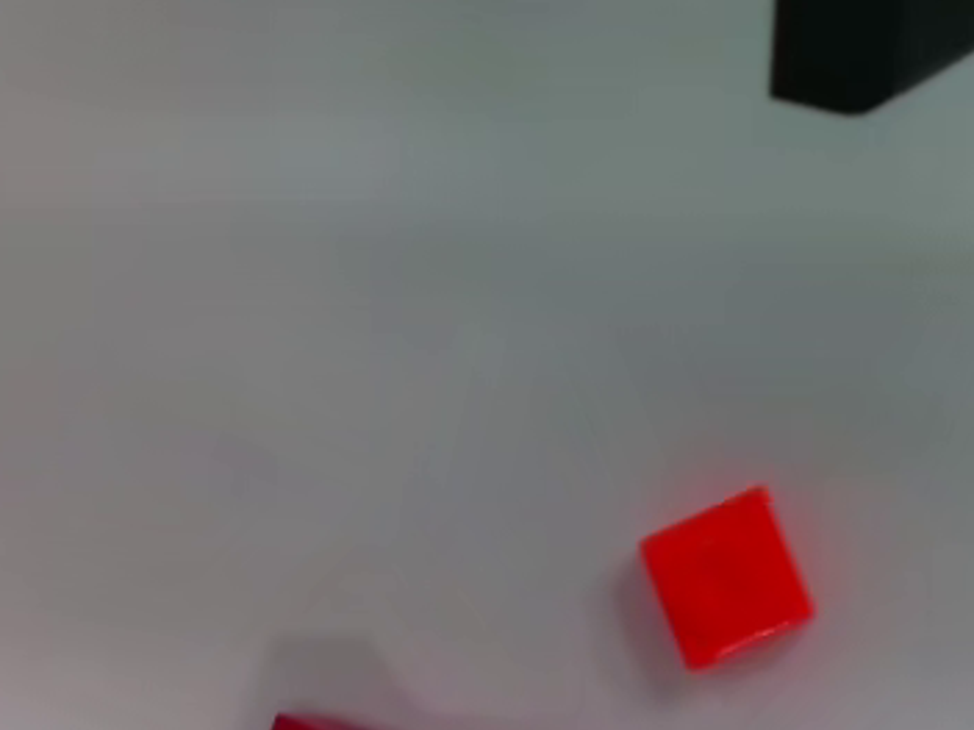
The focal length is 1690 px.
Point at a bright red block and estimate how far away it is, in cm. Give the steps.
Position in the image: (720, 567)
Opposite edges: (701, 514), (753, 642)
Size in the image = sqrt((753 - 701)^2 + (642 - 514)^2) = 138 px
Actual size ≈ 1.5 cm
Distance from the camera = focal length * actual size / size in the image = 1690 * 1.5 / 138 = 18.4 cm
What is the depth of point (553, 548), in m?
0.201
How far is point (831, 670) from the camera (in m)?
0.195
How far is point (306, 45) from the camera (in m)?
0.218
